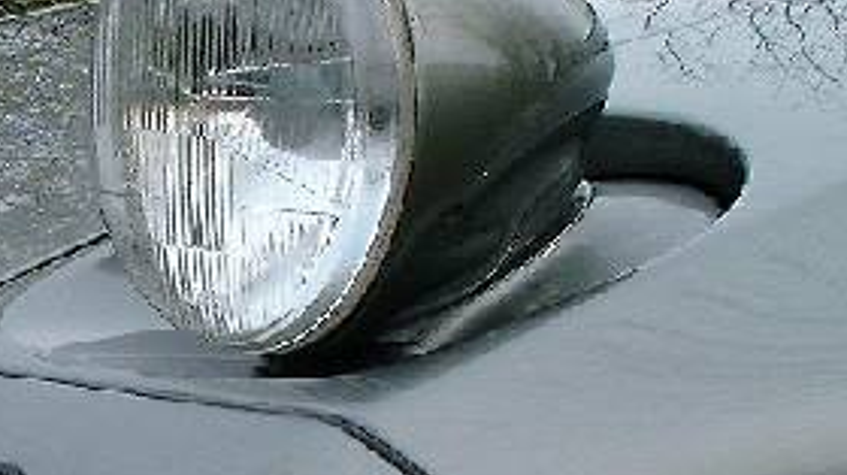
depth of the headlight housing at (334, 98)
Measure in meters. A rough figure will do.
Answer: Somewhere near 1.2 metres.
Along the viewing direction, how far away is point (503, 107)? Measure in meters. A rough figure will do.
Answer: About 1.2 metres.
Is point (234, 349) less than 2.6 metres out from the lens? Reply YES or NO.
Answer: YES
How far from the headlight housing at (334, 98) is point (234, 349)? Measure in meters. A rough figure will do.
Answer: roughly 0.1 metres
What's the z-distance of point (92, 428) from the camera? Measure in meters. A rough figure will do.
Answer: The camera is 1.2 metres from point (92, 428).
How far is point (382, 13) from me, looking through this camera? Measure in meters. A rough figure will do.
Answer: The depth is 1.2 metres.
Point (382, 13) is how far from point (92, 428)? Measure in meters. A rough figure will do.
Answer: Best guess: 0.2 metres.
